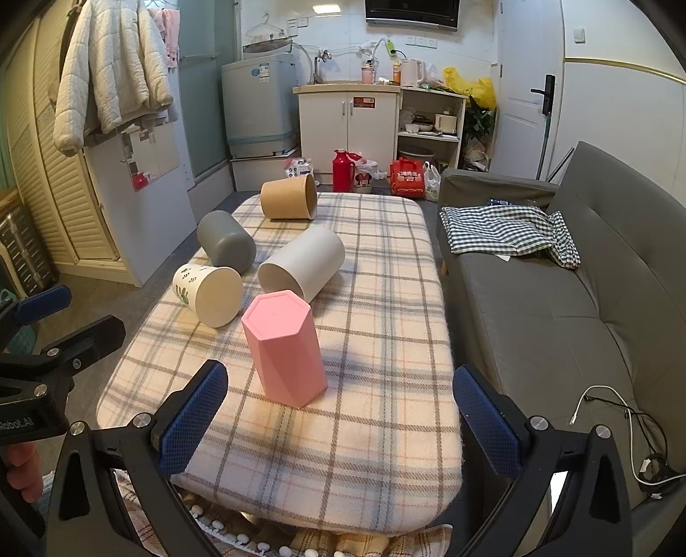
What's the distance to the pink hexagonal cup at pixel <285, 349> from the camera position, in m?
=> Somewhere near 0.185 metres.
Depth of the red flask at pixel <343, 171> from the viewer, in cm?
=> Around 163.0 centimetres.
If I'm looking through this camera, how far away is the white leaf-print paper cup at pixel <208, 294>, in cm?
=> About 27.5 centimetres from the camera.
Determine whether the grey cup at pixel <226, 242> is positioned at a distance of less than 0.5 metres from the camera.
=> yes
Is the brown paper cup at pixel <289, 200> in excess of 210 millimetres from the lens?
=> yes
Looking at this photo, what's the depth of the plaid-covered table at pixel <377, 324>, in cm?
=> Somewhere near 30.7 centimetres.
